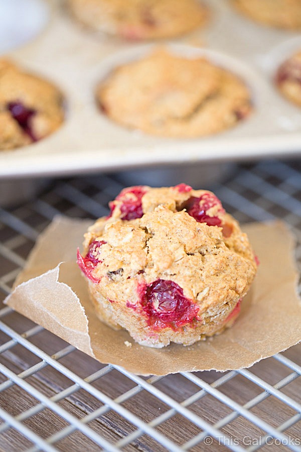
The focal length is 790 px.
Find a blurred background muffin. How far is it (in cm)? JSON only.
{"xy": [174, 96], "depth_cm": 39.1}
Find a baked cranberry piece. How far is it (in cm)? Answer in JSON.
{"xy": [167, 305], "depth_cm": 27.2}
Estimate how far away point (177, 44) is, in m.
0.435
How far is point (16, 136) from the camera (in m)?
0.365
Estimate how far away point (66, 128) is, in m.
0.369
